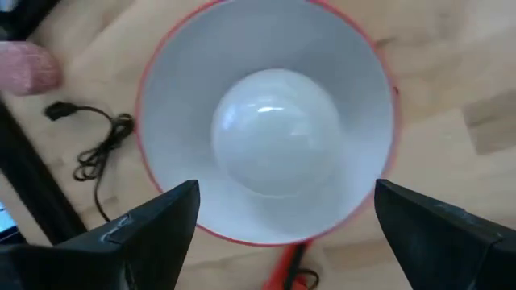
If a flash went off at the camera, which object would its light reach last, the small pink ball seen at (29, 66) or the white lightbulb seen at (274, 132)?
the small pink ball
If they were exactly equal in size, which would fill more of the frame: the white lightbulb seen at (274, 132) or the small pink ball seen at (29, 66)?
the white lightbulb
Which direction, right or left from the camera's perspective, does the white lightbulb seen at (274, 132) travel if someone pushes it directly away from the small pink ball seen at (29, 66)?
right
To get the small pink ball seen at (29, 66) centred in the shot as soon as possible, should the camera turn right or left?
left
